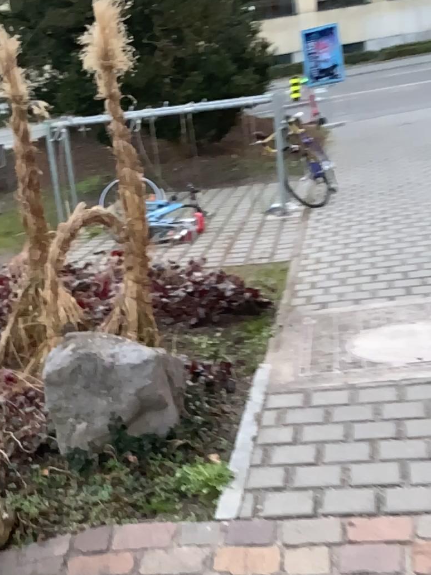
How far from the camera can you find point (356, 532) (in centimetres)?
274

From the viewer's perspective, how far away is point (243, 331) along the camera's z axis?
16.1 feet

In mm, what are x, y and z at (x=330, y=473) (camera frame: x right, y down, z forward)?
(407, 655, 3145)

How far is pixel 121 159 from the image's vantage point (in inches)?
168

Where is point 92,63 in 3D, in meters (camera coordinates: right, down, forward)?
(-0.58, -1.06, 4.28)

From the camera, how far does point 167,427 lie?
11.5 feet

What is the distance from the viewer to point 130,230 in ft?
14.2

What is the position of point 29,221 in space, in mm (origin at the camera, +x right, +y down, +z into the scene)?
(-869, -306, 4156)

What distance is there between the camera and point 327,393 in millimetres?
3862

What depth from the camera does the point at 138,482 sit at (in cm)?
324

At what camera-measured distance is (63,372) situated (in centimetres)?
342

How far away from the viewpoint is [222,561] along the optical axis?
270 centimetres
